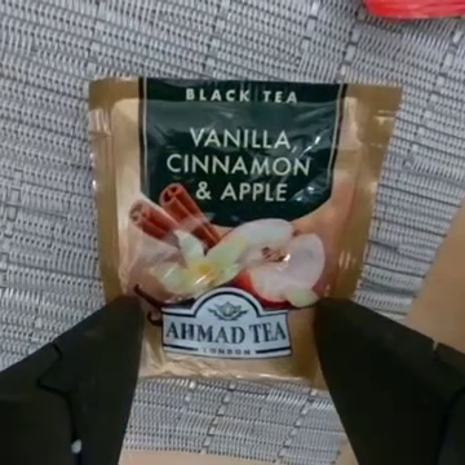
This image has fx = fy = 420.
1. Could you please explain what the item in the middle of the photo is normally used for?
It is normally used for brewing a cup of flavoured black tea.
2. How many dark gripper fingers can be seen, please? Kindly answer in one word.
Two
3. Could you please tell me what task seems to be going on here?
Picking up a packet
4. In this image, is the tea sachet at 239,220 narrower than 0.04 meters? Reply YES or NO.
NO
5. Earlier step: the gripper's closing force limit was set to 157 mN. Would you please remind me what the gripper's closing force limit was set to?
The gripper's closing force limit was set to 157 mN.
